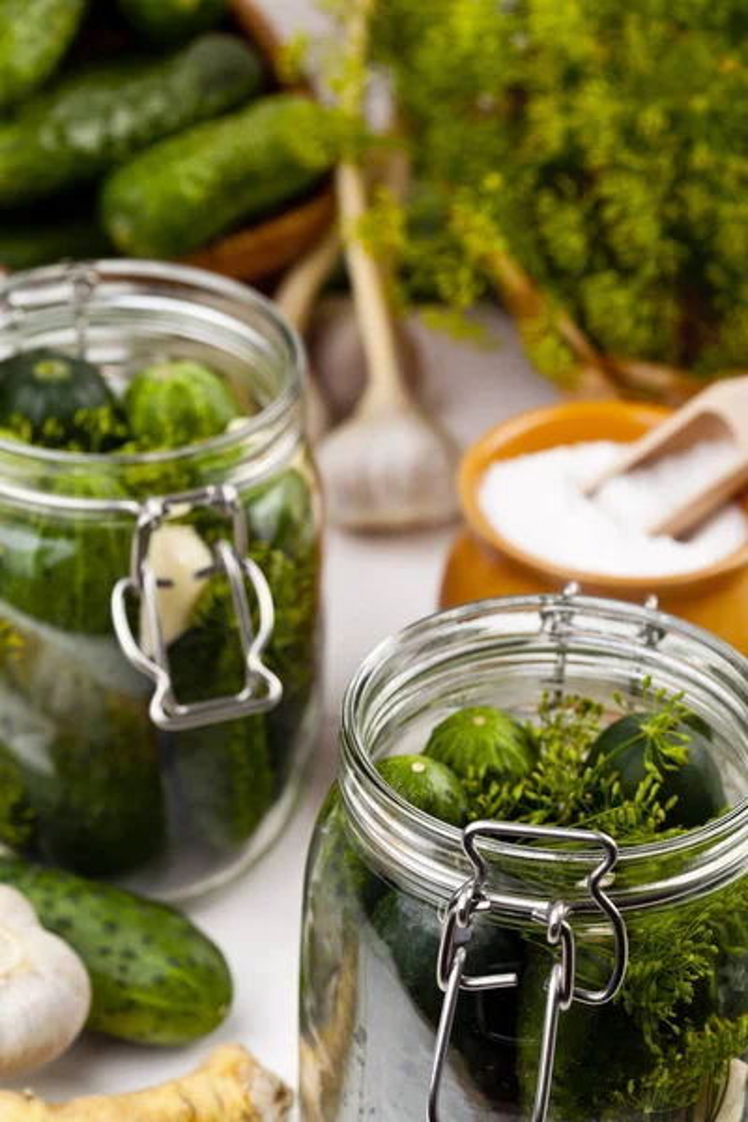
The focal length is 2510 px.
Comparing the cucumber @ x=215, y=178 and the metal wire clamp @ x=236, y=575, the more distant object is the cucumber.
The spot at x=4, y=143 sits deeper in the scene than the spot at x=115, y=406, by 19.0 centimetres.
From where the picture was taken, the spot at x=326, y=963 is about 63.7 centimetres away.
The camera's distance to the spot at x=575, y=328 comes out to 89.7 centimetres.
